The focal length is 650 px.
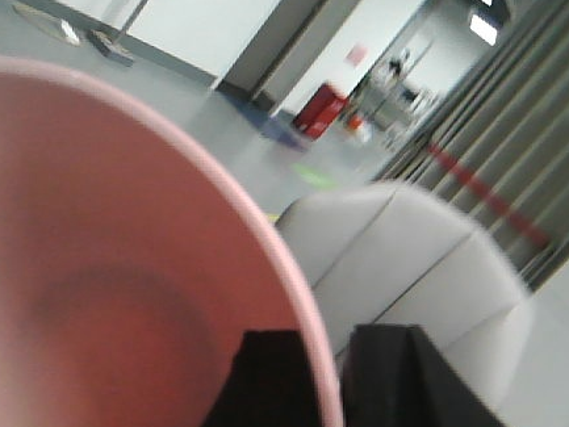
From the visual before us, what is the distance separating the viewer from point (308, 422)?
87mm

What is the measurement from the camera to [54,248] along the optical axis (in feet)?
0.513

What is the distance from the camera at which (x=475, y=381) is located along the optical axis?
97.0 cm

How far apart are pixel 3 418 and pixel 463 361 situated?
931 mm

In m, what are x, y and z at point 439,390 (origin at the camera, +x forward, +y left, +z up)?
(0.090, -0.022, -0.025)

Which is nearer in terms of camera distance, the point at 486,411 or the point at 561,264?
the point at 486,411

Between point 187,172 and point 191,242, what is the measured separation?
27mm

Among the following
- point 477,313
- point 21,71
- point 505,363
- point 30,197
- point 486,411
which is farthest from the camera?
point 477,313

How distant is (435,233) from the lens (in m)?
1.145

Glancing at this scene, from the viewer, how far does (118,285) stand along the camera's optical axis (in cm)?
15.8

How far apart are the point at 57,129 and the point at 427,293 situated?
1.036 metres

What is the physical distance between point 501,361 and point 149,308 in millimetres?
927

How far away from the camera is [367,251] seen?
1.132 meters

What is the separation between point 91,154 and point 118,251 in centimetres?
3.2

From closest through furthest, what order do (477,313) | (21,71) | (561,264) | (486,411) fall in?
(486,411) < (21,71) < (477,313) < (561,264)

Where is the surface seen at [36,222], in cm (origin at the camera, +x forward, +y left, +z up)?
(15.1, 5.6, -0.2)

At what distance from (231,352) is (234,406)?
0.200 feet

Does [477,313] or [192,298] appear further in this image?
[477,313]

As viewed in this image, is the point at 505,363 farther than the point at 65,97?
Yes

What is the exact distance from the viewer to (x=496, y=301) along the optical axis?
3.474 feet

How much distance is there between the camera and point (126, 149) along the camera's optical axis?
0.416 feet

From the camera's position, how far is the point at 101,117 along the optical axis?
0.388ft

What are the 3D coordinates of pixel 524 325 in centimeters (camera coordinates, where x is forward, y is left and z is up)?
(104.0, -39.1, -18.1)
